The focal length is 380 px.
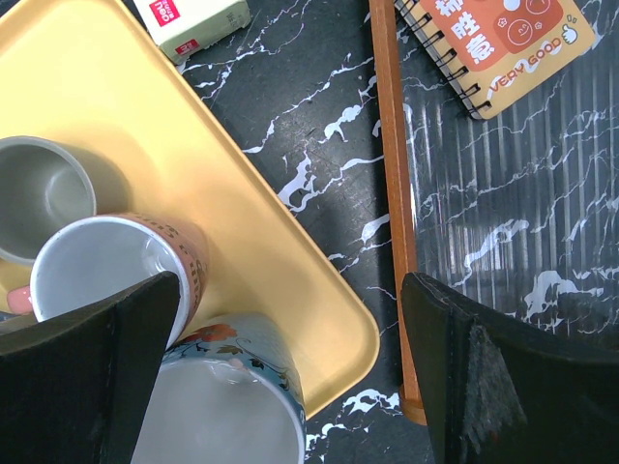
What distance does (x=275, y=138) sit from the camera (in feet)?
0.799

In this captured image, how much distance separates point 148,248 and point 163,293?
11.2 cm

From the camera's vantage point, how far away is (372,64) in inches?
9.43

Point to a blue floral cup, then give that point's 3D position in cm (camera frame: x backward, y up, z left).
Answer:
(231, 406), at (-22.9, -10.3, 4.7)

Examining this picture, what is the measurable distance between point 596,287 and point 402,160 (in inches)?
6.77

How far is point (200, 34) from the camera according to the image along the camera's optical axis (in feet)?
0.697

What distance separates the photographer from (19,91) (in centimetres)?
23.1

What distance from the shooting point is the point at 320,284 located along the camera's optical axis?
255 millimetres

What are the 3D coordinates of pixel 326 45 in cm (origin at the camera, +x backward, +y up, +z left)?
(-23.7, 11.9, -1.0)

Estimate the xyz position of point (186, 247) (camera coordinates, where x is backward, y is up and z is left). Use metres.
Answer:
(-0.175, -0.006, 0.057)

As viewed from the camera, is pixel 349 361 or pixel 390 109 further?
pixel 349 361

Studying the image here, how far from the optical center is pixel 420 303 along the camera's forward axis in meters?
0.127

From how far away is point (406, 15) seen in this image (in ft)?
0.742

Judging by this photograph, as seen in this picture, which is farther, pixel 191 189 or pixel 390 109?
pixel 191 189

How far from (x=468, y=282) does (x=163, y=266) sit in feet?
0.664

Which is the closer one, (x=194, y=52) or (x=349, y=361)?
(x=194, y=52)

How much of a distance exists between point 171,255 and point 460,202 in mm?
186

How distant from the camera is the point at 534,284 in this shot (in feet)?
0.861
